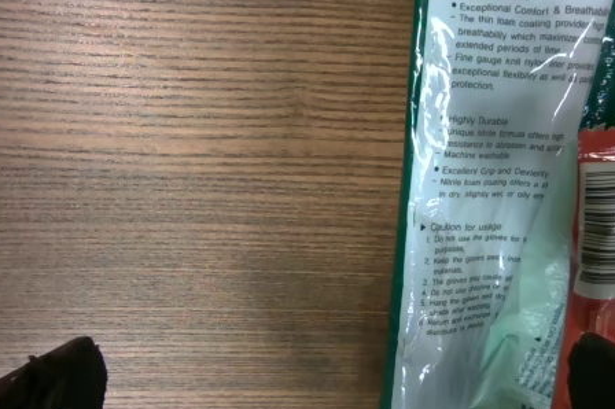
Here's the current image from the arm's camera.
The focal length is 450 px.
Operator: Forward gap along the approach axis between gripper tips and the package at (511,11)? Use millimeters.
Robot: 64 millimeters
Operator: What's the lateral misalignment of the package at (511,11) relative to the jaws? Use millimeters.
Robot: right 49 millimeters
